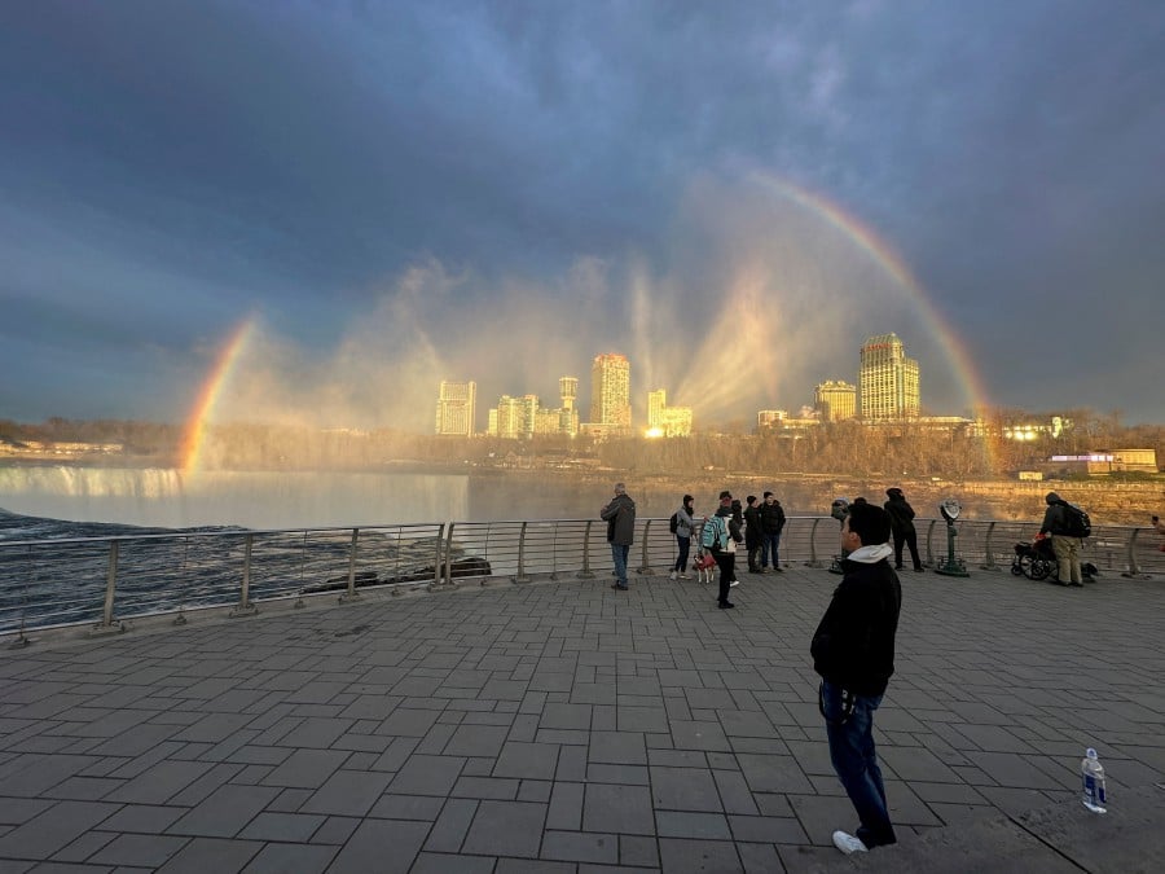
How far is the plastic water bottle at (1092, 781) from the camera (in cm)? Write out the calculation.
Opposite edges: (1092, 748), (1094, 813)
Physical size ≈ 33.0 cm
Size in the image = √((1094 − 1092)² + (813 − 748)²) = 65 px
Focal length ≈ 520 px
Depth = focal length × physical size / size in the image = 520 × 33.0 / 65 = 264.0 cm
